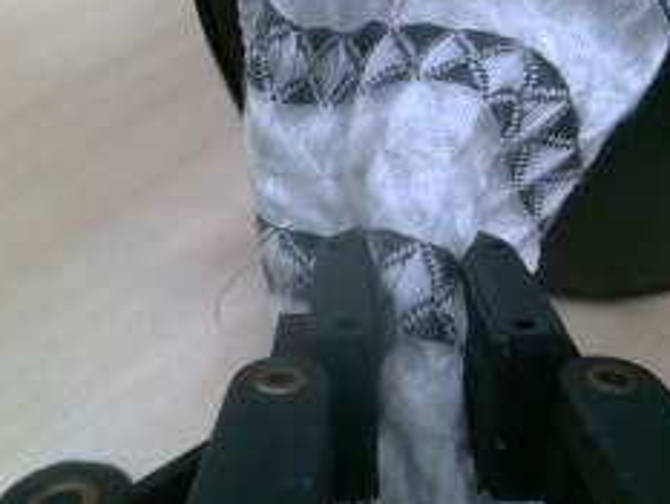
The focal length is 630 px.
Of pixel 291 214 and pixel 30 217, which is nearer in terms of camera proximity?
pixel 291 214

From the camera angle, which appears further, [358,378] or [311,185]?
[311,185]

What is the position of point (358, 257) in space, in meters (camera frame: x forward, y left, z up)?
(0.090, -0.003, -0.001)

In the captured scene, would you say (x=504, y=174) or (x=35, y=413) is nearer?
(x=504, y=174)

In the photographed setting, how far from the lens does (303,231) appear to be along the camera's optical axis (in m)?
0.101

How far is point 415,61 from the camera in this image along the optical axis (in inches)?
3.80

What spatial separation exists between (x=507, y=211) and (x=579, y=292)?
0.151 meters

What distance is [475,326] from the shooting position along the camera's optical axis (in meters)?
0.082

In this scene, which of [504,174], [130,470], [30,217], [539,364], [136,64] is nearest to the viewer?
[539,364]

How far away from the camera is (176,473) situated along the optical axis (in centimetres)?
6.9

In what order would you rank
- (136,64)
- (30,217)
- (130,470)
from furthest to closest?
(136,64)
(30,217)
(130,470)

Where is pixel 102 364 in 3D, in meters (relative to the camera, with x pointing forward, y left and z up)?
(0.204, 0.075, -0.036)

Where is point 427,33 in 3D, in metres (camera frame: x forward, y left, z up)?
(0.097, -0.014, 0.034)

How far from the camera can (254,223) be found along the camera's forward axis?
0.230 metres

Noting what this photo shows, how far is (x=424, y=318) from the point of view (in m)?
0.087

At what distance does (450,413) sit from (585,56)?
60mm

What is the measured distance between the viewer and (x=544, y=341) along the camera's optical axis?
0.072 metres

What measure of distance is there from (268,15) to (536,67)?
42mm

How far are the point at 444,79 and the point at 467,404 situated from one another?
0.159ft

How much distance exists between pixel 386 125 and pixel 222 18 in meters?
0.067

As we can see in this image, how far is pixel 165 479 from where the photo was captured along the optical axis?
0.067 metres

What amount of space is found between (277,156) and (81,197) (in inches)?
5.84

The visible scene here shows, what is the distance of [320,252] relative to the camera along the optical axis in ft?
0.304
